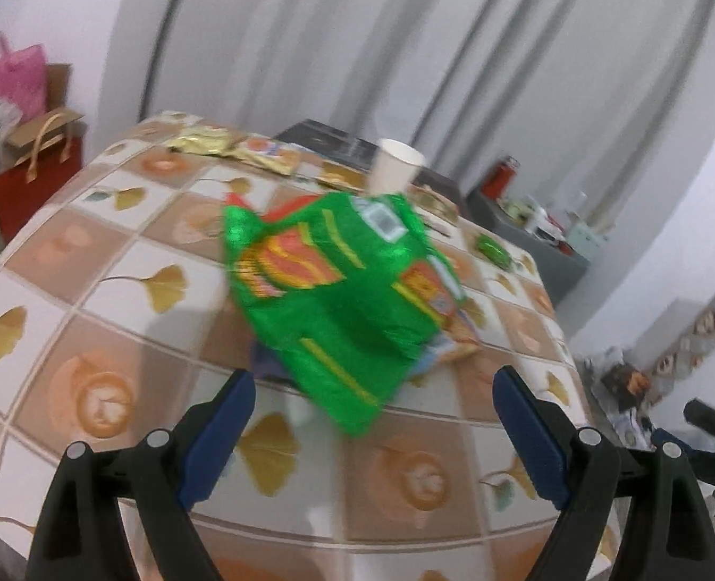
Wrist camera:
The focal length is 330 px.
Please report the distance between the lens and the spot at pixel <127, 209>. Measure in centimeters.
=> Approximately 25.2 centimeters.
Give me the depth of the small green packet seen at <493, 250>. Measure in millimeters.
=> Approximately 490 millimeters.
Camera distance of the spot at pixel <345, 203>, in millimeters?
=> Approximately 280 millimeters.
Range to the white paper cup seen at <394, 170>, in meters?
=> Approximately 0.439 meters.
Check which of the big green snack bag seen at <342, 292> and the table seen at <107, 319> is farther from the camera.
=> The big green snack bag.
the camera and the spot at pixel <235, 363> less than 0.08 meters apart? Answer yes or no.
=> No.
